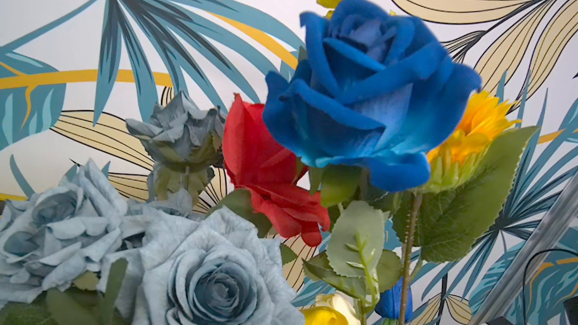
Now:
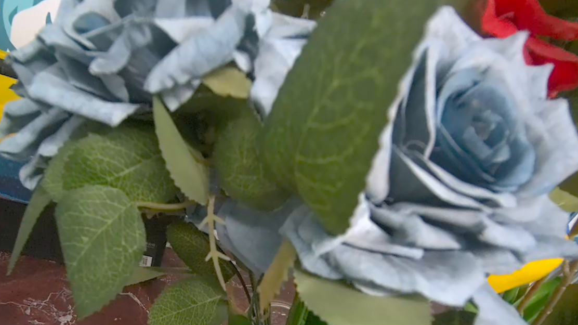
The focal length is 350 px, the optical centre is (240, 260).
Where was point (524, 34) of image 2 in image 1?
[254, 228]
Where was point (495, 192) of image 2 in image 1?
out of view
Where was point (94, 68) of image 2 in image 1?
[12, 281]
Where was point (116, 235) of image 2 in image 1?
out of view
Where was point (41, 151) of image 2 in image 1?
out of view
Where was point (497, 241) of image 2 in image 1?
out of view
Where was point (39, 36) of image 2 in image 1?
out of view
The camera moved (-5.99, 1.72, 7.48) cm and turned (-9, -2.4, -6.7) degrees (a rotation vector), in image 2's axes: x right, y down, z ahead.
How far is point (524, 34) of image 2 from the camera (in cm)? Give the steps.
Same point in image 1: (254, 228)
Lens distortion: small, but non-square pixels can throw off triangulation
Depth by eye: about 9.5 cm
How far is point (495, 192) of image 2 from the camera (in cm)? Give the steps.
Same point in image 1: out of view, so can't triangulate
Depth by eye: about 8.0 cm
